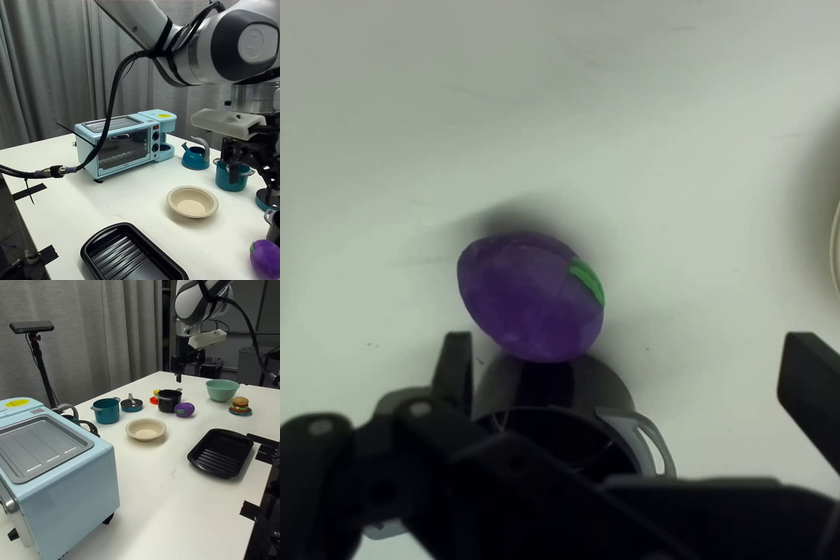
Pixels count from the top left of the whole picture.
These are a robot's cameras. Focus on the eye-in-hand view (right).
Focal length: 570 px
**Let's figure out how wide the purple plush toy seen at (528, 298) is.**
87 mm

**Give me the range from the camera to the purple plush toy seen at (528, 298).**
307 mm

